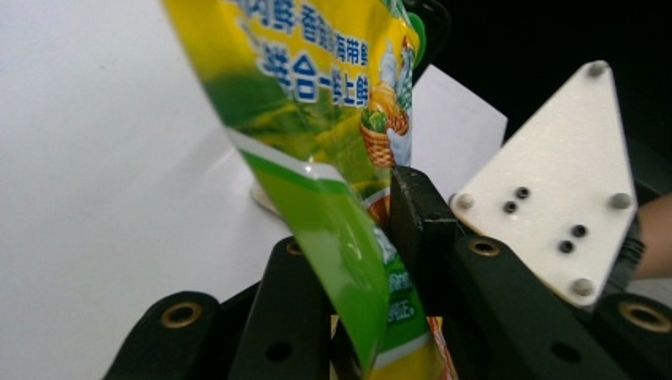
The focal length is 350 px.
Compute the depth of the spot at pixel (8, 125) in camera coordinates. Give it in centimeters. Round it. approximately 24 cm
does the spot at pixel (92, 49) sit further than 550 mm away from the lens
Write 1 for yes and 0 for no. 0
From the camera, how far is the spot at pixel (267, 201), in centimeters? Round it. approximately 27 cm
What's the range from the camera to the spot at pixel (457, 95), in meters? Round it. approximately 0.47 m
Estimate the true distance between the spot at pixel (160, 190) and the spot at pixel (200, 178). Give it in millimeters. approximately 30 mm
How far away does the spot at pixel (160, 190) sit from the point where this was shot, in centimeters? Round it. approximately 25 cm
